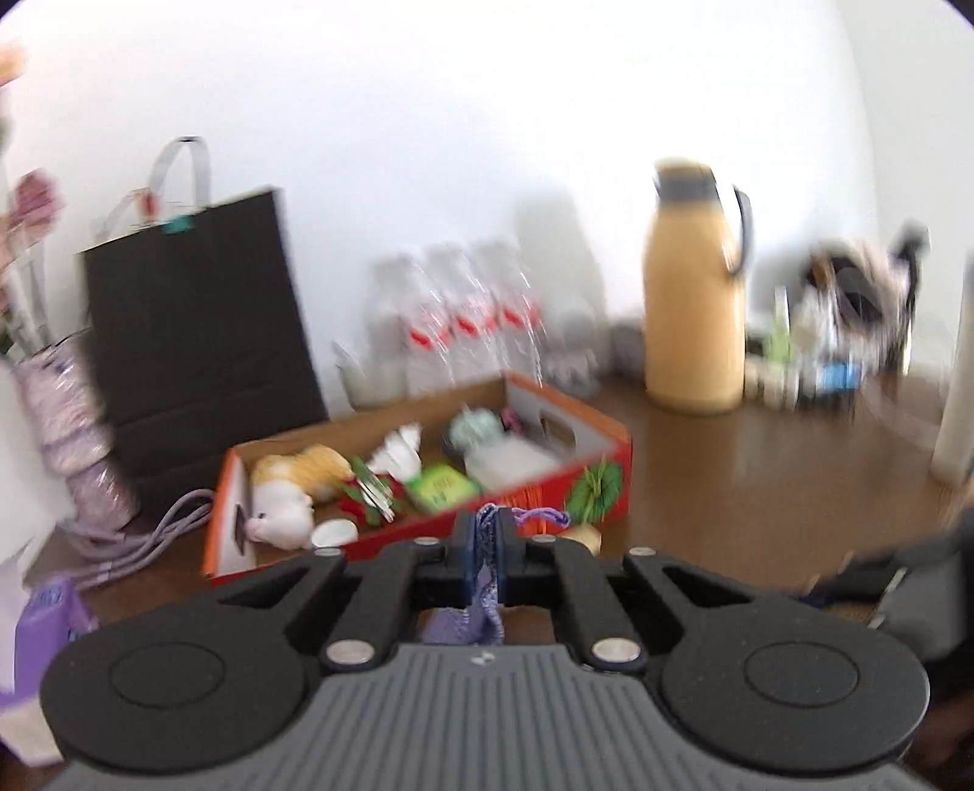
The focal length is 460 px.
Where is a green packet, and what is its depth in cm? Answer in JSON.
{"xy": [442, 487], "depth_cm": 40.6}
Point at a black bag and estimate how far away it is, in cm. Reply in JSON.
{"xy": [201, 341], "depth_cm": 40.0}
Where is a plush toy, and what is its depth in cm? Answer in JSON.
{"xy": [293, 487], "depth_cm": 38.4}
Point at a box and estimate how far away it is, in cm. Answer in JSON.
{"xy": [548, 487], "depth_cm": 31.7}
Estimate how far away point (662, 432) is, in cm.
48.5
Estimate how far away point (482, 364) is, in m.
0.587
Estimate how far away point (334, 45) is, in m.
0.429
